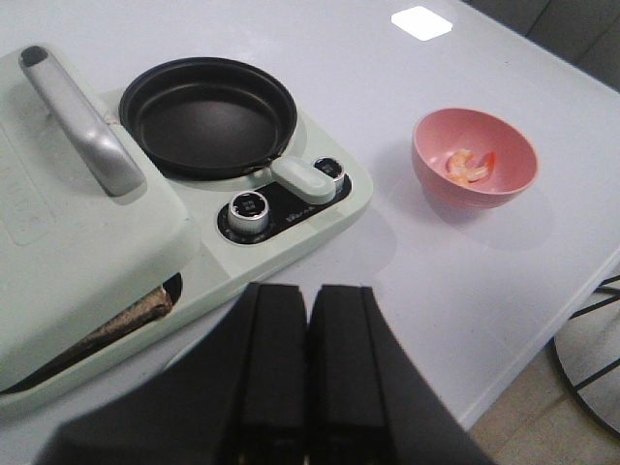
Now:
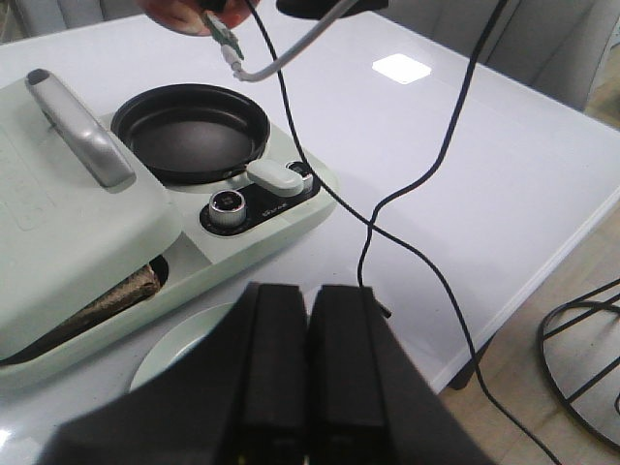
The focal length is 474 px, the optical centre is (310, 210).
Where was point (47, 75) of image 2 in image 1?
[45, 55]
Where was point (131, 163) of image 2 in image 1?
[141, 166]
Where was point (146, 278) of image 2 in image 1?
[158, 298]
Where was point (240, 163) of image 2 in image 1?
[263, 158]
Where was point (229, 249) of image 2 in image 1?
[249, 260]
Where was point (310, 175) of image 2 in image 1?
[341, 176]
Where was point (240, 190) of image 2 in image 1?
[263, 189]
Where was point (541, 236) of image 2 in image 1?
[587, 247]
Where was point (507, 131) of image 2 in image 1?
[551, 120]
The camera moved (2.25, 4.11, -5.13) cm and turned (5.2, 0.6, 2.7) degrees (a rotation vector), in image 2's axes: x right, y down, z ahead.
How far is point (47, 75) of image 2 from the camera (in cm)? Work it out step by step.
In image 1: (45, 55)
Lens distortion: small
Corrected for the turn = (45, 55) rotated by (-5.2, -0.6, -2.7) degrees = (39, 113)
Shift in y = 113 − 75 = 38 px
Pixels from centre = 113 − 210 = -97 px
Depth = (focal length × move down − pixels from centre × move ahead) ÷ shift = (474 × 4.11 − (-97) × (-5.13)) ÷ 38 = (1948.14 − 497.61) ÷ 38 = 1450.53 ÷ 38 = 38.2 cm
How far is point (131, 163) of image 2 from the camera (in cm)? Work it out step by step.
In image 1: (141, 166)
Lens distortion: small
Corrected for the turn = (141, 166) rotated by (-5.2, -0.6, -2.7) degrees = (135, 217)
Shift in y = 217 − 163 = 54 px
Pixels from centre = 217 − 210 = 7 px
Depth = (focal length × move down − pixels from centre × move ahead) ÷ shift = (474 × 4.11 − 7 × (-5.13)) ÷ 54 = (1948.14 − (-35.91)) ÷ 54 = 1984.05 ÷ 54 = 36.7 cm
